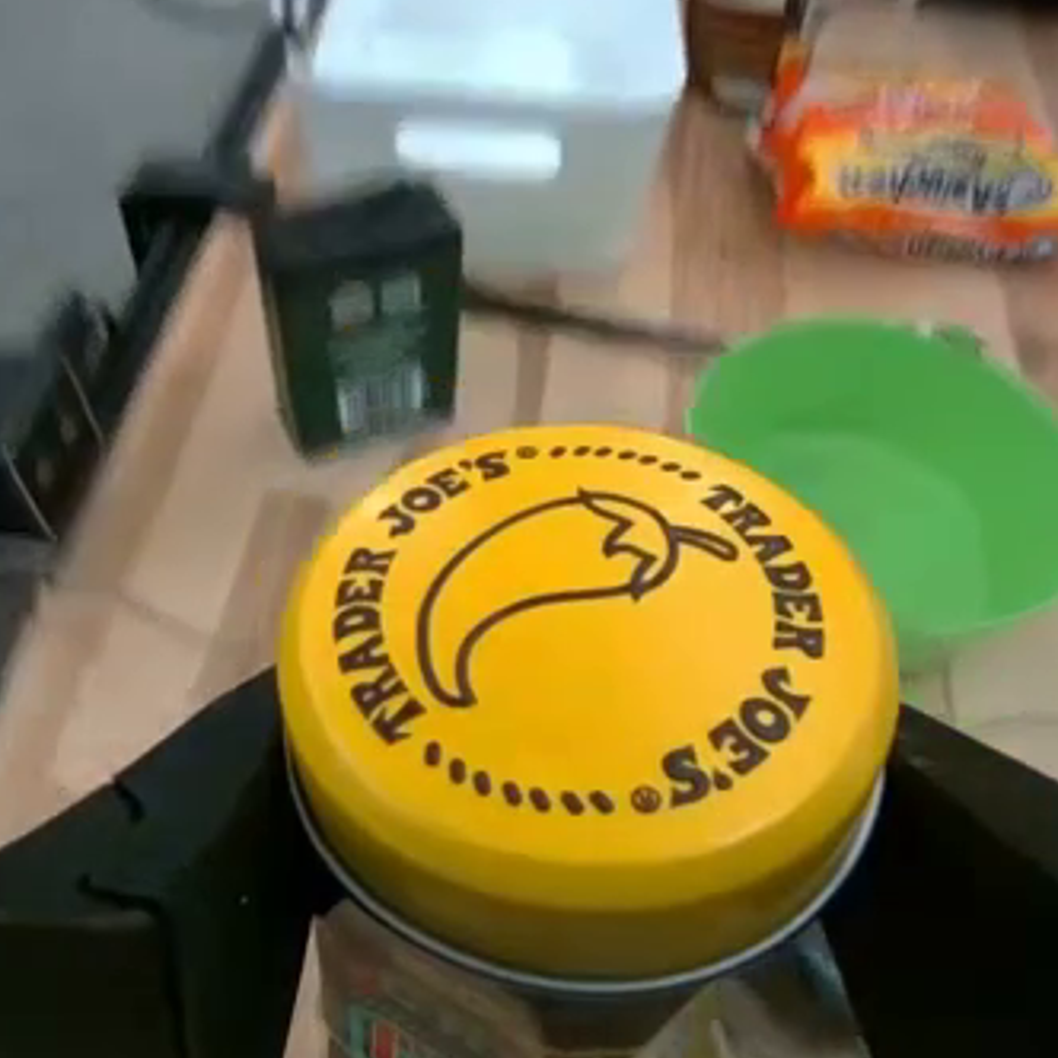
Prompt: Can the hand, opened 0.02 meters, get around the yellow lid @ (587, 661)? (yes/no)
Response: no

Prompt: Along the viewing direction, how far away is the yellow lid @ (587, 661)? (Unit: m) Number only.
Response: 0.076

